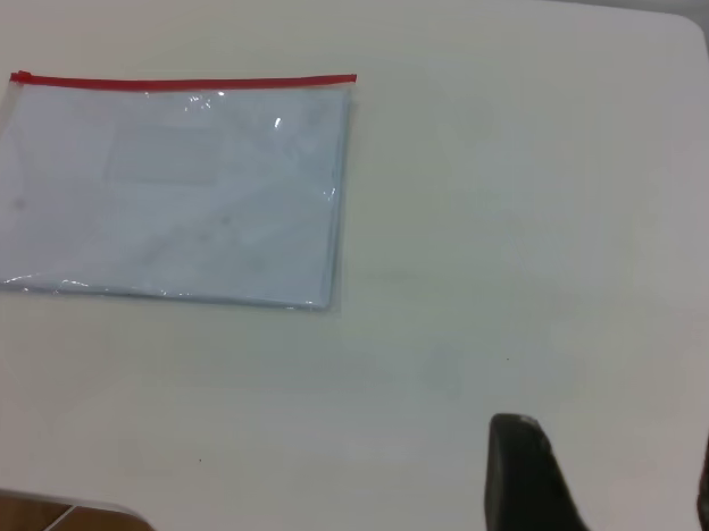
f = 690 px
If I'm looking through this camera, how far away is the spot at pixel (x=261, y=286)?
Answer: 0.531 m.
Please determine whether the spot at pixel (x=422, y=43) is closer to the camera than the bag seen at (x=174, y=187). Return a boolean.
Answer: False
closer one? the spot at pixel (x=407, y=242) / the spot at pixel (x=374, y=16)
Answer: The spot at pixel (x=407, y=242).
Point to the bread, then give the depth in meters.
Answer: Not in the image.
